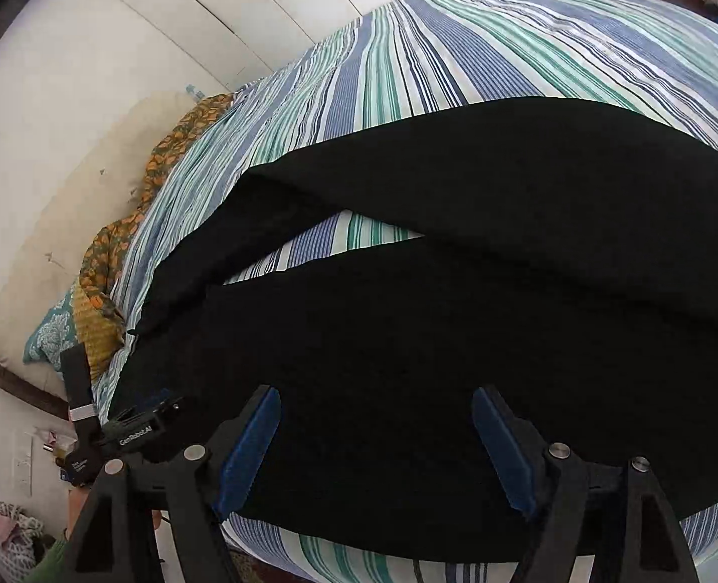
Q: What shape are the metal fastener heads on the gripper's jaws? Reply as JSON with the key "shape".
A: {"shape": "round"}
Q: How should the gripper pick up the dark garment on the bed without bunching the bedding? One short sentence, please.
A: Pinch only the garment's edge and lift it gently, leaving the sheet beneath alone.
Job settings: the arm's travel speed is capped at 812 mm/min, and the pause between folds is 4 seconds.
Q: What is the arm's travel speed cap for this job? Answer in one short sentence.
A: The arm's travel speed is capped at 812 mm/min.
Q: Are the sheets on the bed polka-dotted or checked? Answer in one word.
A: Striped
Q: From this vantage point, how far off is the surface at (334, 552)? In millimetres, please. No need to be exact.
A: 115 mm.
